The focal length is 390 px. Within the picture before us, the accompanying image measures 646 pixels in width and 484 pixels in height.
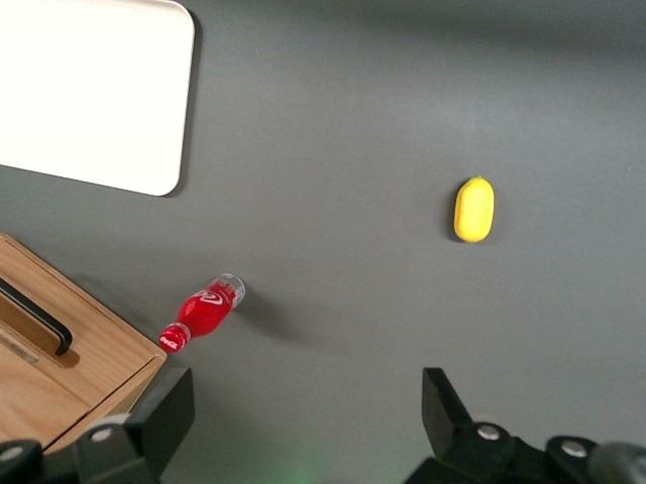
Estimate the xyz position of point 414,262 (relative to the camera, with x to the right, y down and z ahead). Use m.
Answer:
(0.127, 0.030, 0.570)

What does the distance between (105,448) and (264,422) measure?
616mm

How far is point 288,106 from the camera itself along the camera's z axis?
53.9cm

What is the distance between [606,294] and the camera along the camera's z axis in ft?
1.821

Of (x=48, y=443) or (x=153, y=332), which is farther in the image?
(x=153, y=332)

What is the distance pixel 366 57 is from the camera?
0.518 metres

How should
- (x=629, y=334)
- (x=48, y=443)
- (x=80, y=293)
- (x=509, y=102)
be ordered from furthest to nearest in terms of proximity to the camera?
(x=80, y=293), (x=629, y=334), (x=509, y=102), (x=48, y=443)

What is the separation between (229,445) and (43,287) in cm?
39.0

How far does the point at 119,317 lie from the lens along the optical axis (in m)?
0.632

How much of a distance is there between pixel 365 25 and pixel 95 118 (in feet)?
1.339

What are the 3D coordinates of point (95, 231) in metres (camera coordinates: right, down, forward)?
(-0.364, -0.017, 0.605)

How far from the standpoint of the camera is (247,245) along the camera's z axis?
58.7 cm

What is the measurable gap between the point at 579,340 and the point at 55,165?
2.728 feet

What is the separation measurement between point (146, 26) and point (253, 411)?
0.606m

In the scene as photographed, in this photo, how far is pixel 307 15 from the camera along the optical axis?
513 mm

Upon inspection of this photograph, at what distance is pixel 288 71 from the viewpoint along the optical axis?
0.529 m

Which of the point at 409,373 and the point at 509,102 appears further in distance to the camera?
the point at 409,373

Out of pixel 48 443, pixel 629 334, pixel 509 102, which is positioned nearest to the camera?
pixel 48 443

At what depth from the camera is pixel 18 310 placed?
512mm

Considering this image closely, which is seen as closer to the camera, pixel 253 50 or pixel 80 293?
pixel 253 50

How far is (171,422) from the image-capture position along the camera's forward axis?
121 mm

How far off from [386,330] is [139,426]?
518 mm

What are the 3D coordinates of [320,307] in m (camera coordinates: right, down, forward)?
(-0.011, 0.099, 0.597)
